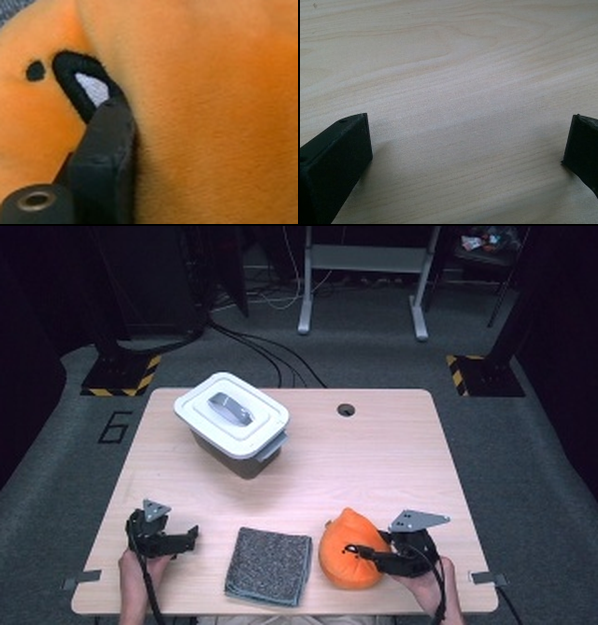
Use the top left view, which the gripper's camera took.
How far into the scene is the spot at 15,63, counting from the camera in centimetres?
Answer:
11.3cm or so.
Determine the distance from the spot at 159,85 to the plush toy located at 223,39. (Unit: centimetres)
Answer:
Around 1.6cm.
Is the plush toy located at 223,39 at less than 4cm from the camera? Reply YES or NO.
Answer:
NO
Estimate how far from the lens the spot at 159,85 is. (Unit: centimetres)
Answer:
It's roughly 8.5cm from the lens.
Please determine how far apart the spot at 146,143 and the spot at 15,63 are. (Unit: centimetres)
Answer:
approx 4.7cm
Tell me whether the spot at 23,69 is closer to the camera than the spot at 274,53. Reply YES or NO.
Answer:
NO
The spot at 138,26 is how far from the camera in centimetres?
Answer:
9.0cm or so.
Could you estimate how far the spot at 146,143 is from the camera in centimetres?
Answer:
Maybe 8.5cm.
